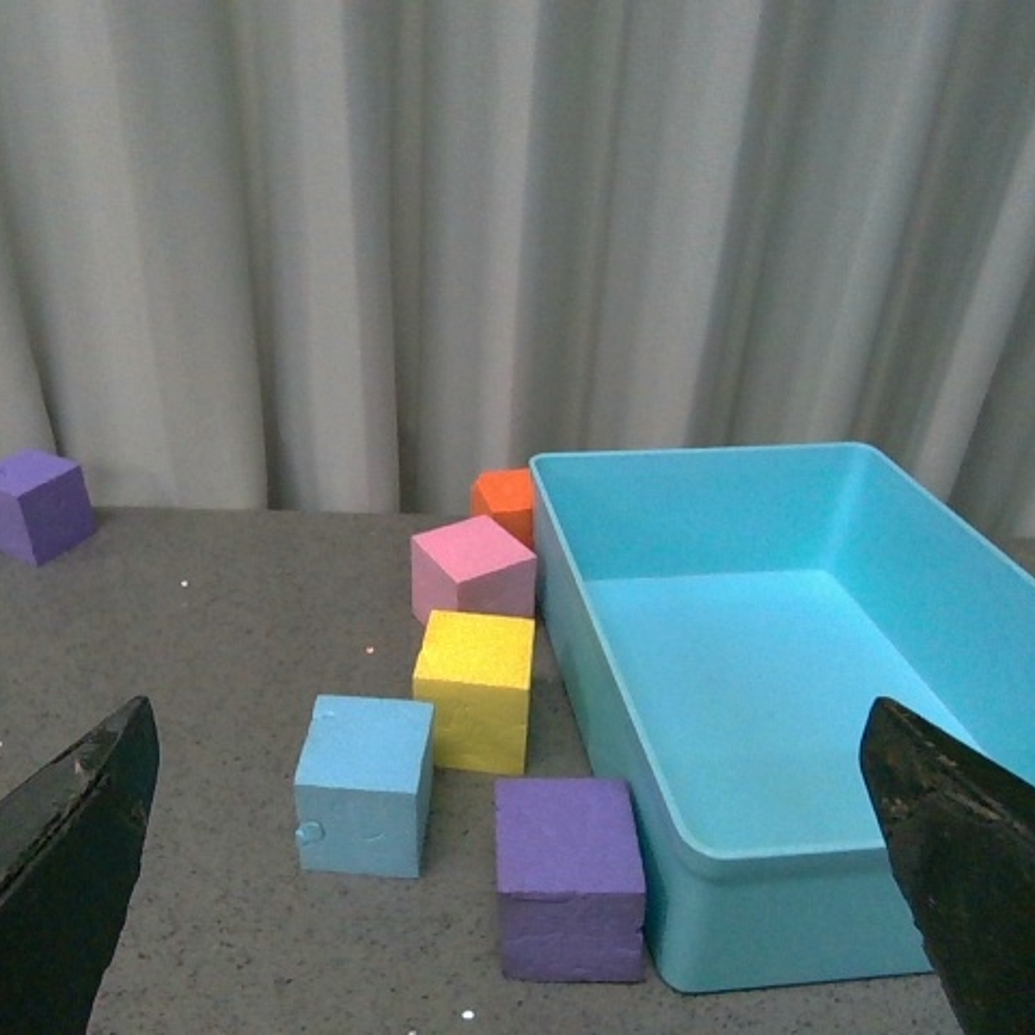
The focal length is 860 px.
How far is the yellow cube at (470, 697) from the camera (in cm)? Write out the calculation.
Physical size ~ 8.3 cm
Edges: (466, 767), (477, 612)
Size in the image = sqrt((477 - 466)**2 + (767 - 612)**2) = 155 px
Distance = focal length * physical size / size in the image = 860 * 8.3 / 155 = 46.1 cm
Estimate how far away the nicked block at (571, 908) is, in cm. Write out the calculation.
Physical size ~ 8.1 cm
Edges: (568, 780), (573, 980)
Size in the image = sqrt((573 - 568)**2 + (980 - 780)**2) = 200 px
Distance = focal length * physical size / size in the image = 860 * 8.1 / 200 = 34.8 cm
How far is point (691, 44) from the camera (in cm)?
55.0
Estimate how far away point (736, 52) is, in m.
0.535
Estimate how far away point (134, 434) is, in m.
0.699
